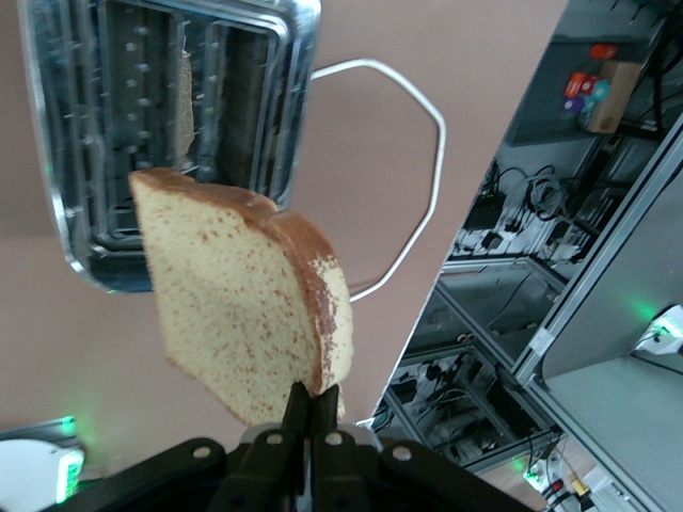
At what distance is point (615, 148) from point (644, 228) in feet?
3.695

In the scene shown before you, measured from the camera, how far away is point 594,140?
184.4 cm

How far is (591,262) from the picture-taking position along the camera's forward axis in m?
1.121

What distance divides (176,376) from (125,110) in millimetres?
475

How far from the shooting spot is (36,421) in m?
0.552

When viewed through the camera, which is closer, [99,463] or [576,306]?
[99,463]

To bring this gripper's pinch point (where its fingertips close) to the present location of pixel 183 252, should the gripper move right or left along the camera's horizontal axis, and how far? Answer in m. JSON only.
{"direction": "left", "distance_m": 0.062}

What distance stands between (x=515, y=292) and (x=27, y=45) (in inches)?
106.96

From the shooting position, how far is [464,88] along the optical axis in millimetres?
549

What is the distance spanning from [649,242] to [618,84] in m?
0.792

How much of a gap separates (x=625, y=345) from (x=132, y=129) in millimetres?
1835

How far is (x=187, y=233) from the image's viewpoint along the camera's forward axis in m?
0.179

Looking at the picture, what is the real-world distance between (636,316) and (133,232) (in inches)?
64.76

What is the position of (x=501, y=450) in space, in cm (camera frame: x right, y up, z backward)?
(72.2, -88.9, -188.7)

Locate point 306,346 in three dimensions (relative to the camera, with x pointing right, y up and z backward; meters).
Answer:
(-0.013, -0.030, -0.141)

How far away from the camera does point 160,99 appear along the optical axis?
9.82 inches

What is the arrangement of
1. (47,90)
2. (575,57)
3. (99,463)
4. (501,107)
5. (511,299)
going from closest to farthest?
(47,90) < (501,107) < (99,463) < (575,57) < (511,299)

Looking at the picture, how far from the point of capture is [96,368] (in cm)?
54.6

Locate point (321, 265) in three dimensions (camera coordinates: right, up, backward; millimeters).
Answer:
(-8, -2, -137)

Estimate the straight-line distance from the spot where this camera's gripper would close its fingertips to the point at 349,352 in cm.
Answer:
3.5

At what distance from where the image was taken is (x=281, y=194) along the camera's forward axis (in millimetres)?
311

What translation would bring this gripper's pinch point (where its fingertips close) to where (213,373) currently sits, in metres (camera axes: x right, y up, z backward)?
(-0.053, 0.003, -0.039)

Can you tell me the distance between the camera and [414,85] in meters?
0.514

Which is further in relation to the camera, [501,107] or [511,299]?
[511,299]

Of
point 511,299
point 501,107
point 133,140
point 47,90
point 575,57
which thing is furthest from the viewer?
point 511,299

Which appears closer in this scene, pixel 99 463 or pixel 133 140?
pixel 133 140

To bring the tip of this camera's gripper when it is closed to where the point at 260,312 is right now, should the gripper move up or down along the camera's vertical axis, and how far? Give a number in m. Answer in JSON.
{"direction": "up", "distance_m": 0.039}
